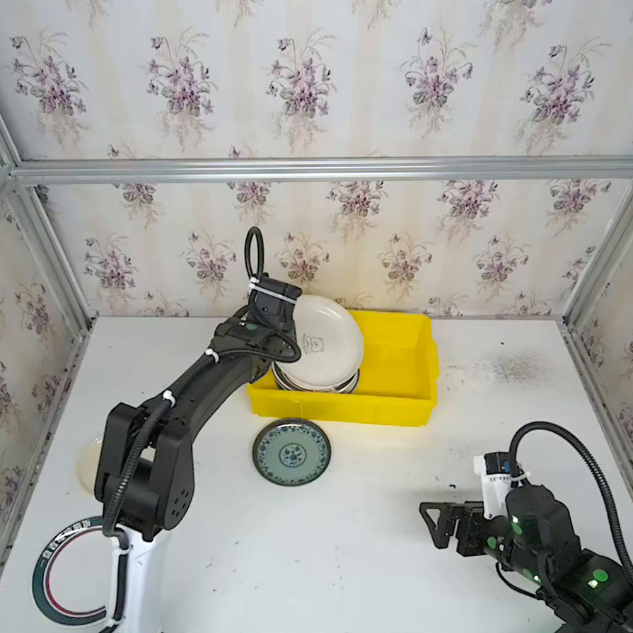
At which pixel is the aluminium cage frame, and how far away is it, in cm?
(13, 175), 94.3 cm
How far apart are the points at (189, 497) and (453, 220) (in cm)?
83.5
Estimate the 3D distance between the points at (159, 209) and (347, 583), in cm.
82.8
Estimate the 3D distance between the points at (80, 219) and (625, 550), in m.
1.132
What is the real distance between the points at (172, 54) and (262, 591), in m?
0.917
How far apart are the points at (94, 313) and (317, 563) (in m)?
0.805
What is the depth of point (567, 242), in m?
1.148
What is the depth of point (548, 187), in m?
1.055
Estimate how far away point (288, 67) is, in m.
0.903
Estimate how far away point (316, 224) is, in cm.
112.0
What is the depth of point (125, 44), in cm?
87.3
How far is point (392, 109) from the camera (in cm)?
95.0
